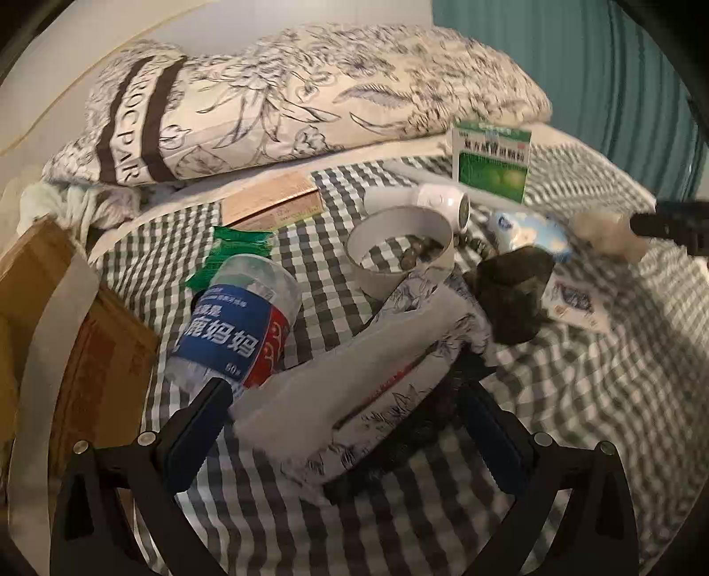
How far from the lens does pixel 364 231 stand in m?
0.23

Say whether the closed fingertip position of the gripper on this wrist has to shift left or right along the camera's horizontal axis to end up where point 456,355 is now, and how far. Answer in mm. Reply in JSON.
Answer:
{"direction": "right", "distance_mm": 52}

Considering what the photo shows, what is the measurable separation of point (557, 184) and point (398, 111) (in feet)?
0.88

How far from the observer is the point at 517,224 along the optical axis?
0.660 feet

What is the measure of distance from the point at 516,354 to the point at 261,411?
0.16 meters

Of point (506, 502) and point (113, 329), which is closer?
point (506, 502)

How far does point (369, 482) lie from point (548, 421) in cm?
11.5

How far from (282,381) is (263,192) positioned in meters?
0.25

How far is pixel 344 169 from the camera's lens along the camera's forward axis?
1.106ft

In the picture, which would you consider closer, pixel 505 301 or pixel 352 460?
pixel 352 460

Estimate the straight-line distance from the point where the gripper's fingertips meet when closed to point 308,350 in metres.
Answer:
0.05

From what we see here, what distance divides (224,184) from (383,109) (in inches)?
11.26

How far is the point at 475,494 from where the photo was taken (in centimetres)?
10.4

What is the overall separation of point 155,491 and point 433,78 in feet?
1.93

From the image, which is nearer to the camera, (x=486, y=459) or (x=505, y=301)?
(x=486, y=459)

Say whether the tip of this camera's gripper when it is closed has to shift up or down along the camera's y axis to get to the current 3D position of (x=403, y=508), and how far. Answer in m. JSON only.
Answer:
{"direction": "down", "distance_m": 0.070}

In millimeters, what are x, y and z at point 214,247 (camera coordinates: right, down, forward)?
(-123, -53, 233)

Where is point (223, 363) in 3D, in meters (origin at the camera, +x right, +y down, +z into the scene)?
(-0.059, 0.029, 0.122)

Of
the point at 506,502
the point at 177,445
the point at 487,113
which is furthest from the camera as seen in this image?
the point at 487,113

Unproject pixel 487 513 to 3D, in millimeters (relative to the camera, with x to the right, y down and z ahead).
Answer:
(74, 109, 95)

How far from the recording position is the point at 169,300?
0.23m

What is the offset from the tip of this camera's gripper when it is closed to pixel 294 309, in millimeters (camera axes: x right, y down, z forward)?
(-32, -31, 41)

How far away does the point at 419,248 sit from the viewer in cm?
22.2

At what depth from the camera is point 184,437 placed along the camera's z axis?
0.06 metres

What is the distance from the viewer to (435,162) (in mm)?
336

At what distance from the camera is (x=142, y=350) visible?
0.565 ft

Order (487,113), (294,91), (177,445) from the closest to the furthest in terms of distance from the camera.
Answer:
(177,445)
(294,91)
(487,113)
